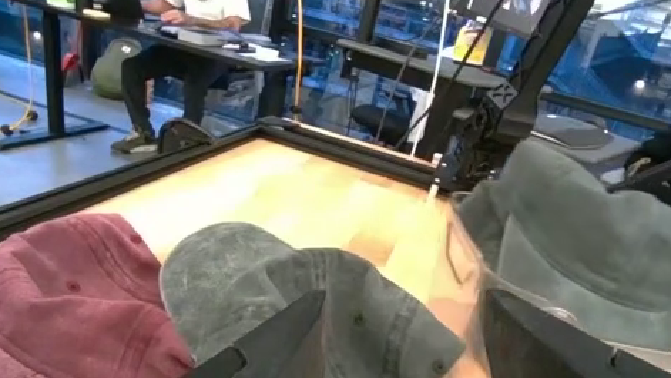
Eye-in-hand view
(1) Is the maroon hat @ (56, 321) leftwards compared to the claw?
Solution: yes
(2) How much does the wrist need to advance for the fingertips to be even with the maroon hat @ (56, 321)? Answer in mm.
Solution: approx. 114 mm
